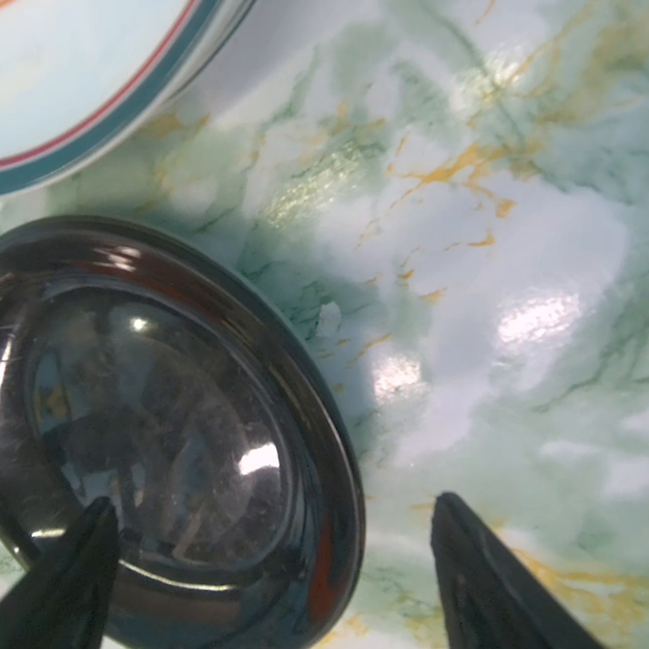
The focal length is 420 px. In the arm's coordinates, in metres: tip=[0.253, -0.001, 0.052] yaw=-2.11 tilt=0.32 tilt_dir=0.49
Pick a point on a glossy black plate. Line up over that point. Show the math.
Glossy black plate: pixel (127, 380)
Going straight down, the gripper lands at: (289, 452)
Error right in the picture ≈ -0.058 m
Error up in the picture ≈ 0.005 m
Picture right, in the arm's axes = (cos(yaw), sin(yaw)) = (cos(-2.11), sin(-2.11)) = (-0.513, -0.858)
Picture up, in the arm's axes = (-sin(yaw), cos(yaw)) = (0.858, -0.513)
Move = error right × picture right + error up × picture up = -0.058 × (-0.513, -0.858) + 0.005 × (0.858, -0.513) = (0.034, 0.047) m
New position = tip + move = (0.253, -0.001) + (0.034, 0.047) = (0.287, 0.046) m
Distance to move = √(0.034² + 0.047²) = 0.058 m
Already lined up (within 0.02 m)? 0.058 ≥ 0.02, so no
